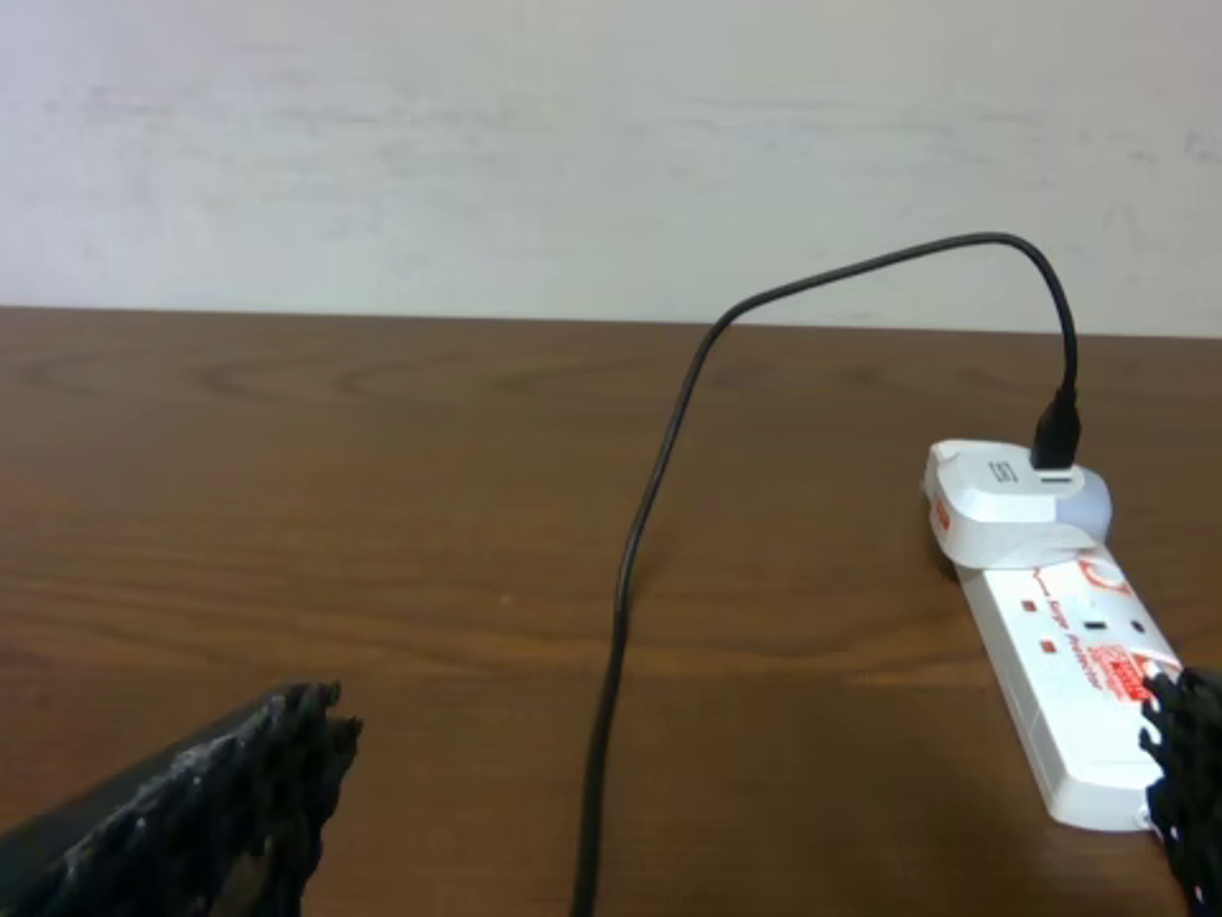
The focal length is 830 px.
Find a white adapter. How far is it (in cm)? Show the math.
Pixel: (1078, 648)
Opposite edges: (993, 445), (1147, 816)
Apparent size = sqrt((1147 - 993)^2 + (816 - 445)^2) = 402 px
Physical size: about 15.2 cm
Depth = focal length * physical size / apparent size = 830 * 15.2 / 402 = 31.4 cm
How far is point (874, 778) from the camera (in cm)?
28.0
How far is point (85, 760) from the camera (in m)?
0.283
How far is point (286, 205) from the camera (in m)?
0.572
